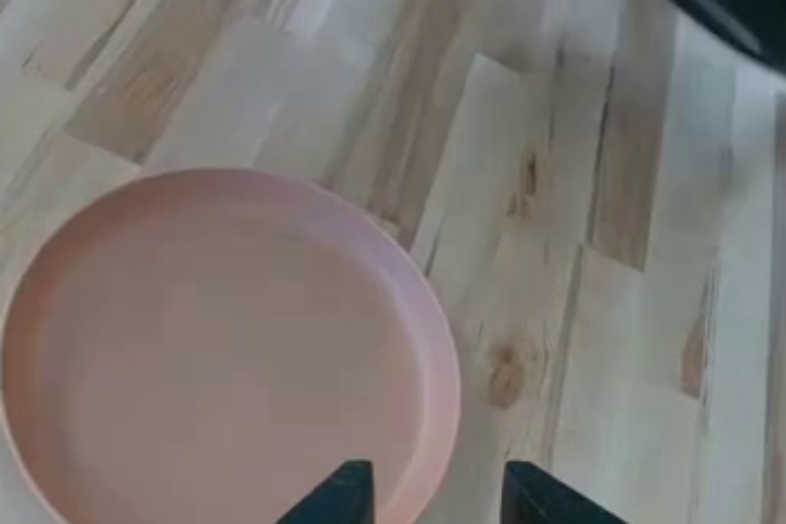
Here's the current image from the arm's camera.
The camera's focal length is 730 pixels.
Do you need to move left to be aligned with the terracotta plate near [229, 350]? yes
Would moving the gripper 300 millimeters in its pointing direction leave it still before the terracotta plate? no
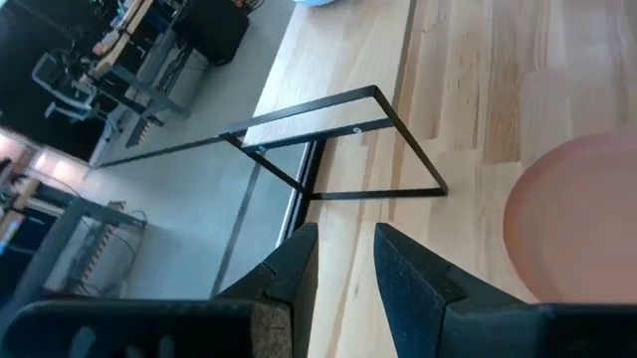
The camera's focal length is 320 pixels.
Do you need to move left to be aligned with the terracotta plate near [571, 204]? no
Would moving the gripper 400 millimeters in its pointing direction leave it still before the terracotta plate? no
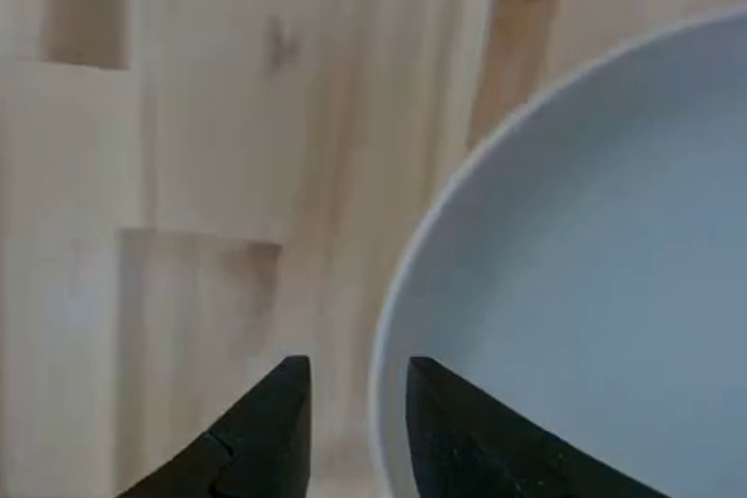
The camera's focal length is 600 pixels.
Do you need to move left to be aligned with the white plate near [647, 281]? no
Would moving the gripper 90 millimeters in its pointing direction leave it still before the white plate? no
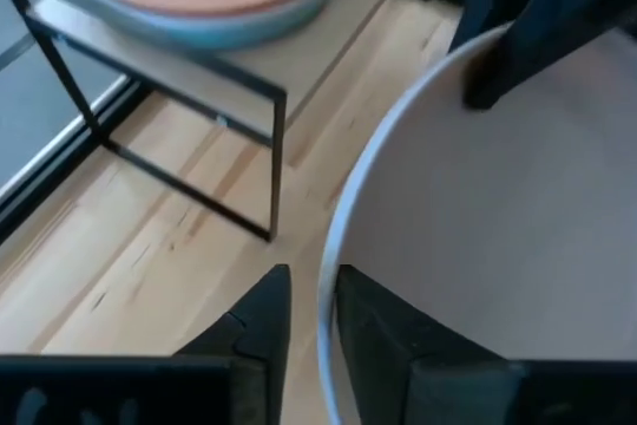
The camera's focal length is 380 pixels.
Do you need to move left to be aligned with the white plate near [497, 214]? no
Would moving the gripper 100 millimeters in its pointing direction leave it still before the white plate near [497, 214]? no
